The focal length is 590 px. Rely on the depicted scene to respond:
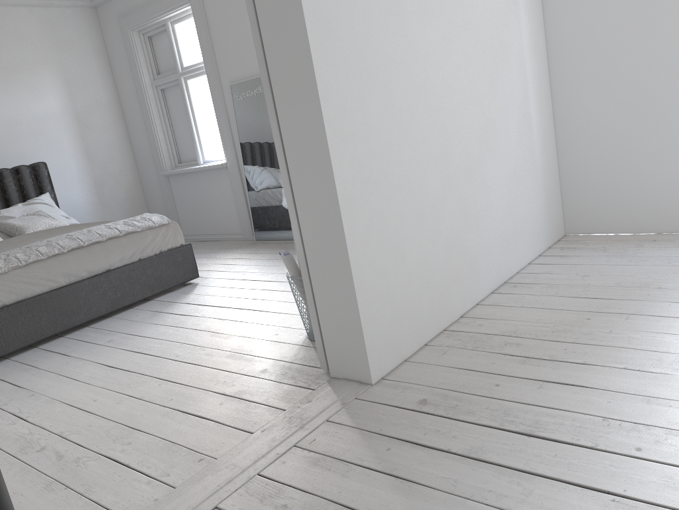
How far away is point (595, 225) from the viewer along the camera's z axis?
3.89 m

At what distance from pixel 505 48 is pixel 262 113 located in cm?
269

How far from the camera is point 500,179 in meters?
3.26

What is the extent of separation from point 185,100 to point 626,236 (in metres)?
4.53

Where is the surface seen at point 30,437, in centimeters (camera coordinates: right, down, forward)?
(-130, 78, 247)

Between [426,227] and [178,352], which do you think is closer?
[426,227]

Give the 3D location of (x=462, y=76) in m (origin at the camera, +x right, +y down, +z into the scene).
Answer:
(0.61, -0.87, 2.92)

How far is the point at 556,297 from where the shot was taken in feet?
9.59

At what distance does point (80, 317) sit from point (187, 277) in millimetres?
885

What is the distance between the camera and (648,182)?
3.62 metres

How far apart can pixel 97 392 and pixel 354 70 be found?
1925 millimetres

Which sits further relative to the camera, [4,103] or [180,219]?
[180,219]

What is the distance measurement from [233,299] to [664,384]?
2.72 m

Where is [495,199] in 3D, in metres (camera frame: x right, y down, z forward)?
(0.85, -0.29, 3.21)

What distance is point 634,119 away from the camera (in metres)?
3.56

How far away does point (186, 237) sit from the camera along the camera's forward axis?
6814 millimetres

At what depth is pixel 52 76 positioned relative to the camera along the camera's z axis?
248 inches

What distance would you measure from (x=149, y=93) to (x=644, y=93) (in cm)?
502

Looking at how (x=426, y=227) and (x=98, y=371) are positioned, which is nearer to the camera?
(x=426, y=227)

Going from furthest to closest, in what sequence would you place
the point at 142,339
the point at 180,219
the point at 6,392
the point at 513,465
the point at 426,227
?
the point at 180,219 > the point at 142,339 > the point at 6,392 > the point at 426,227 > the point at 513,465

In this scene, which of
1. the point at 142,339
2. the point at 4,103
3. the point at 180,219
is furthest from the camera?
the point at 180,219

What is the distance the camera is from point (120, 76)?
6733 mm

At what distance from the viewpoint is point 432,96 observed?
2.70m
